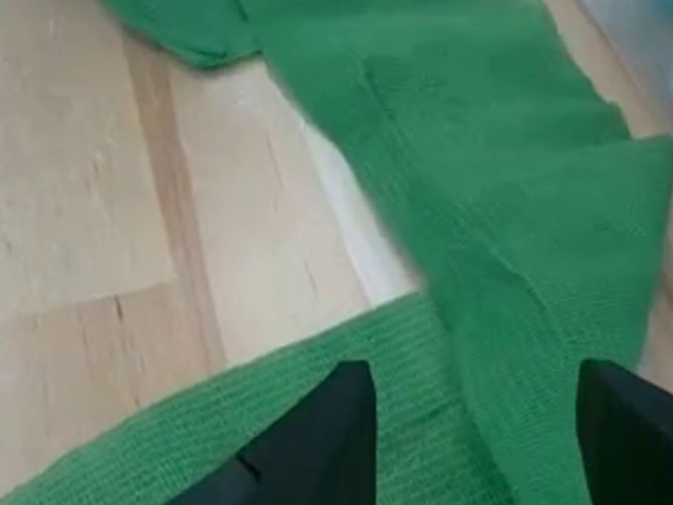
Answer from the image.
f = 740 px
* **camera-nearest of the point at (75, 152) and the point at (497, 474):** The point at (497, 474)
* **depth of the point at (307, 103):** 236 millimeters
* **depth reading for the point at (336, 3):** 261 millimeters
* **3D dist the point at (572, 57) to the point at (443, 114):** 60 millimeters
* **the point at (78, 218) depth from viewpoint:** 210 millimeters
